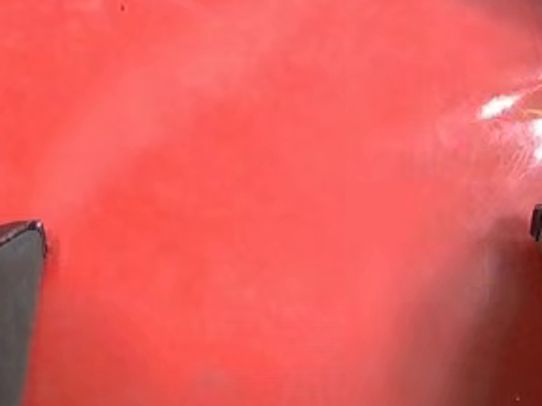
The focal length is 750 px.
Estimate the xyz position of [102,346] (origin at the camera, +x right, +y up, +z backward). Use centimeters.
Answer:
(-2.3, -1.9, -10.0)

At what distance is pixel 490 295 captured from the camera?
110 mm

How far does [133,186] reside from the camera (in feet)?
0.35

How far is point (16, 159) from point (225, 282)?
0.115ft

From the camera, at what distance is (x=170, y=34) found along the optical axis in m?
0.12

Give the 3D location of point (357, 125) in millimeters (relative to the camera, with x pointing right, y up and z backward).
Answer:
(13, 12, -115)

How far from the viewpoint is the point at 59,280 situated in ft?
0.34

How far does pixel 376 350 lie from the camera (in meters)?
0.10

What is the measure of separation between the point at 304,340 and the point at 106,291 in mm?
28

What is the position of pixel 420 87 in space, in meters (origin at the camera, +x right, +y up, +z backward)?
(0.023, 0.018, -0.118)

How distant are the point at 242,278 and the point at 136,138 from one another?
26mm

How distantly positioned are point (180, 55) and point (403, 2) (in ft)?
0.12

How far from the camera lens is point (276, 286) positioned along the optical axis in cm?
10.6

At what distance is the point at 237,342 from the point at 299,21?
52mm

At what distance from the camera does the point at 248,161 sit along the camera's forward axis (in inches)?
4.40

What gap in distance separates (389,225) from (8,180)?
0.06m

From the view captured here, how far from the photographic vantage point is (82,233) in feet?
0.34

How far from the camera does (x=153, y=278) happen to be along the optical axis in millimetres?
104
